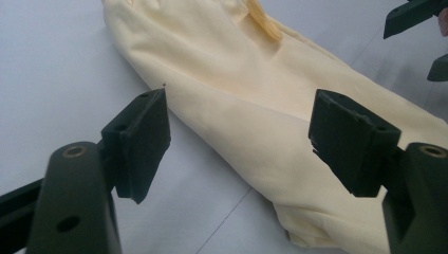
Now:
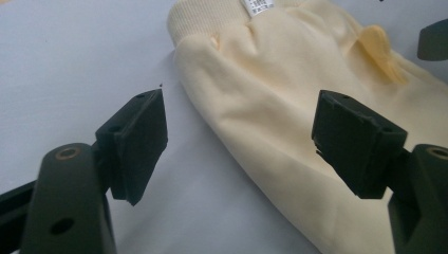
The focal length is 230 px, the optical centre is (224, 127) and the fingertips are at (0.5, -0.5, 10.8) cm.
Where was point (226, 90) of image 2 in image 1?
[135, 31]
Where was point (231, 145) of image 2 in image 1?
[145, 75]
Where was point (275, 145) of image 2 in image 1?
[182, 73]
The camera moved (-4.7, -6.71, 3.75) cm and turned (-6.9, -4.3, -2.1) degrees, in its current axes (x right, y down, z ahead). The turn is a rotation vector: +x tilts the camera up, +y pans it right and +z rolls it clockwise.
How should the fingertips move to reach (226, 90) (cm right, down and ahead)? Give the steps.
Same point in image 1: (135, 31)
Lens distortion: small
Without the rotation = (135, 31) rotated by (6.9, 4.3, 2.1) degrees = (154, -3)
Shift in y = -3 - 90 = -93 px
Pixels from centre = -3 - 127 = -130 px
Depth = (focal length * move down - pixels from centre * move ahead) / shift = (230 * (-6.71) - (-130) * 3.75) / (-93) = (-1543.3 - (-487.5)) / (-93) = -1055.8 / (-93) = 11.4 cm
Right of the camera = (x - centre x) * depth / focal length = (226 - 224) * 11.4 / 230 = 0.1 cm
Down from the camera = (y - centre y) * depth / focal length = (90 - 127) * 11.4 / 230 = -1.8 cm
From the fingertips = (right, down, depth) - fingertips = (0.1, -1.8, 11.4) - (0.5, -0.5, 10.8) = (-0.4, -1.3, 0.6) cm
Between the fingers? maybe
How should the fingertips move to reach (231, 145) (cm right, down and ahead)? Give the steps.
Same point in image 1: (145, 75)
Lens distortion: small
Without the rotation = (145, 75) rotated by (6.9, 4.3, 2.1) degrees = (164, 44)
Shift in y = 44 - 145 = -101 px
Pixels from centre = 44 - 127 = -83 px
Depth = (focal length * move down - pixels from centre * move ahead) / shift = (230 * (-6.71) - (-83) * 3.75) / (-101) = (-1543.3 - (-311.25)) / (-101) = -1232.05 / (-101) = 12.2 cm
Right of the camera = (x - centre x) * depth / focal length = (231 - 224) * 12.2 / 230 = 0.4 cm
Down from the camera = (y - centre y) * depth / focal length = (145 - 127) * 12.2 / 230 = 1.0 cm
From the fingertips = (right, down, depth) - fingertips = (0.4, 1.0, 12.2) - (0.5, -0.5, 10.8) = (-0.1, 1.5, 1.4) cm
Between the fingers? maybe
